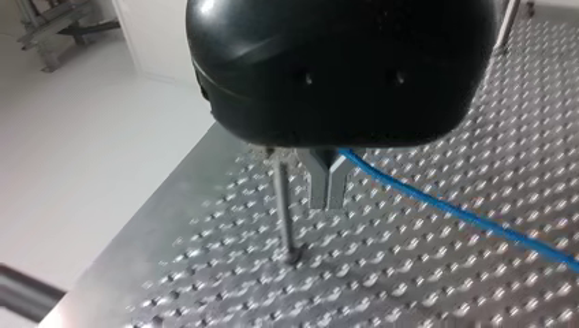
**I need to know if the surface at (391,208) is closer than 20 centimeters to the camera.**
no

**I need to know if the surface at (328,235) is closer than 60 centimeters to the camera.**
yes

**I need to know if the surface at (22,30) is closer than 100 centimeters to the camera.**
no

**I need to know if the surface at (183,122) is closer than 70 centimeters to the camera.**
no

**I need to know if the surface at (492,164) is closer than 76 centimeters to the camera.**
yes

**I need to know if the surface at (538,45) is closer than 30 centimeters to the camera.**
no

